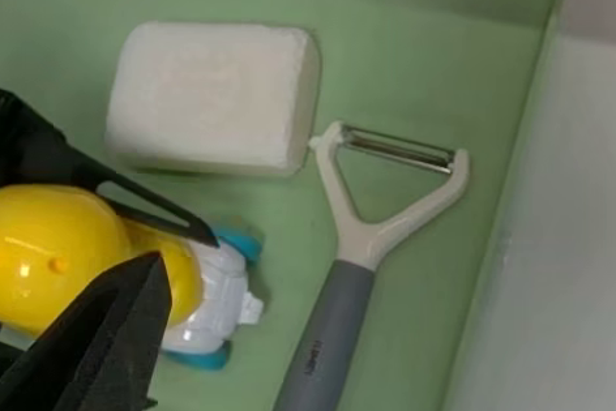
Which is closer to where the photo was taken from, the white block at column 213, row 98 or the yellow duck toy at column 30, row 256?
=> The yellow duck toy.
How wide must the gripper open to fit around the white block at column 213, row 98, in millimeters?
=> About 62 millimeters.
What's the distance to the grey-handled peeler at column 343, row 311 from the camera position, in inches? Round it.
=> About 13 inches.
